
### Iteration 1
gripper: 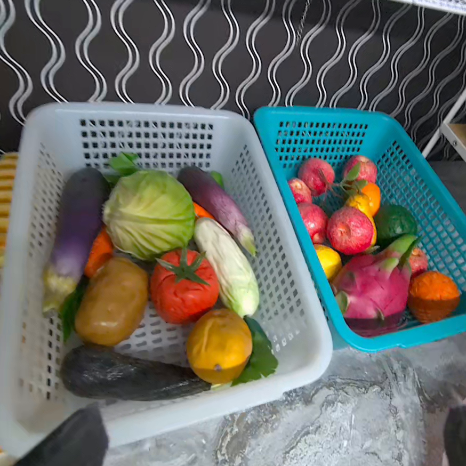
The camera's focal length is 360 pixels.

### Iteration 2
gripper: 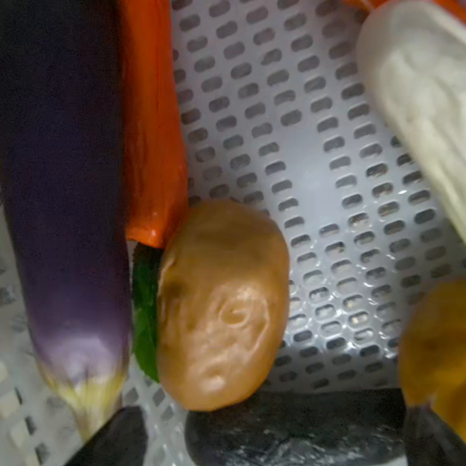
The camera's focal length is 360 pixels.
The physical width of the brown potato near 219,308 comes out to 5.6 cm.
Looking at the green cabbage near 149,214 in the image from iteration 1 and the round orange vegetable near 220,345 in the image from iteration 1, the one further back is the green cabbage.
